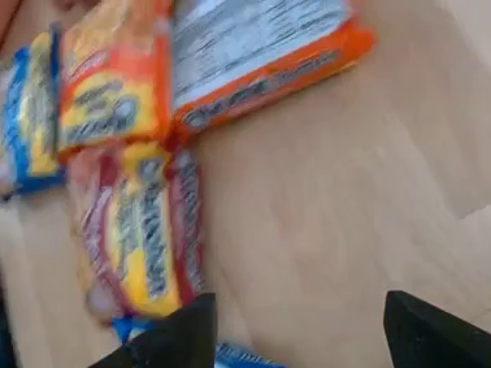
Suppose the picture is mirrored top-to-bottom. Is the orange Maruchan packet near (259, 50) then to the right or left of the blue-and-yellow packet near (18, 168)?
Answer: right
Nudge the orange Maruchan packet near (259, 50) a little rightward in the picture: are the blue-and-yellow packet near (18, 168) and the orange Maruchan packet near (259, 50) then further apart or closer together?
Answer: further apart
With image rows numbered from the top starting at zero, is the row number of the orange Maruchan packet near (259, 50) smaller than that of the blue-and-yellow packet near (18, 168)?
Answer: yes
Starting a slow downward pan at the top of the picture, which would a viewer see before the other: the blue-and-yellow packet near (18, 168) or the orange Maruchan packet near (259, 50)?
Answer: the orange Maruchan packet
